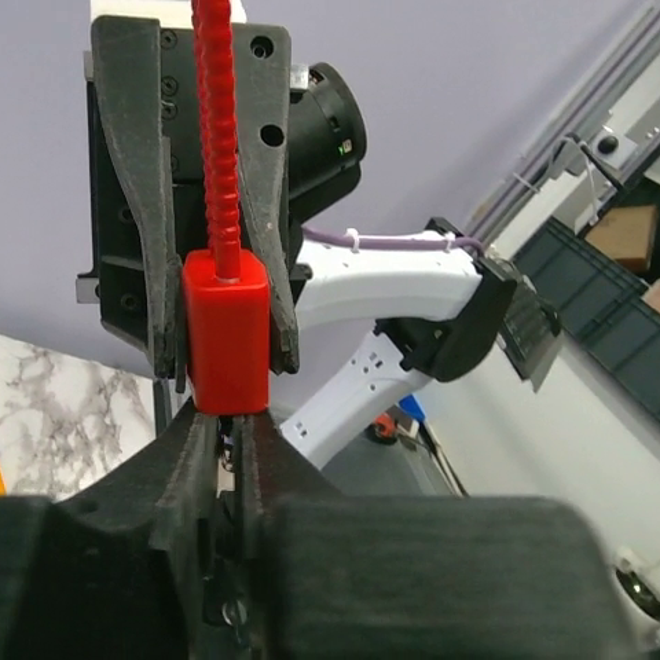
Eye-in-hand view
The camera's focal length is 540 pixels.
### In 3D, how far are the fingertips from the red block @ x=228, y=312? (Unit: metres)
0.043 metres

